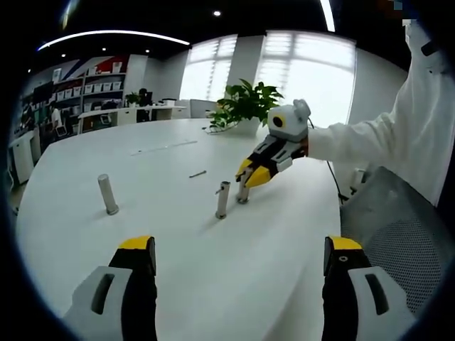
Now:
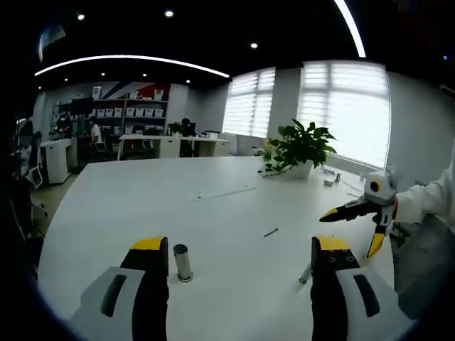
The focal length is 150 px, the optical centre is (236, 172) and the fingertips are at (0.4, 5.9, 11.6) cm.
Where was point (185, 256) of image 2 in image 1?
[107, 183]
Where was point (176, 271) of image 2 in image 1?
[104, 207]
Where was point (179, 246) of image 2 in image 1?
[102, 175]
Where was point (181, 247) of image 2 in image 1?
[104, 175]
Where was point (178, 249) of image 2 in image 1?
[100, 177]
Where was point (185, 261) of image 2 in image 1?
[107, 189]
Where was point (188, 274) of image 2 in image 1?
[112, 206]
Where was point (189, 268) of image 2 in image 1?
[113, 199]
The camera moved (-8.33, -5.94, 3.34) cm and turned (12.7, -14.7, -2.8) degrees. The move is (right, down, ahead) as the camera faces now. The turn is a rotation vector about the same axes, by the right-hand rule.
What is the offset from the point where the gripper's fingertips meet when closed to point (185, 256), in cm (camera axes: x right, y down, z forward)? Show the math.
Match in image 1: (107, 183)
Lens distortion: too large to triangulate
Depth by eye ≈ 16.3 cm
Right of the camera ≈ -6.6 cm
Down from the camera ≈ 10.9 cm
From the fingertips = (right, down, depth) − fingertips = (-6.6, 10.9, 16.3) − (0.4, 5.9, 11.6) = (-7.0, 5.0, 4.7) cm
Would closing now pinch that exact spot? no
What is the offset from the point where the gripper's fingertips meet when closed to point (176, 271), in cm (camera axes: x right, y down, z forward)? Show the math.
Match in image 1: (104, 207)
Lens distortion: too large to triangulate
Depth by eye ≈ 18.4 cm
Right of the camera ≈ -9.5 cm
Down from the camera ≈ 15.7 cm
From the fingertips = (right, down, depth) − fingertips = (-9.5, 15.7, 18.4) − (0.4, 5.9, 11.6) = (-9.9, 9.8, 6.8) cm
Would closing now pinch that exact spot? no
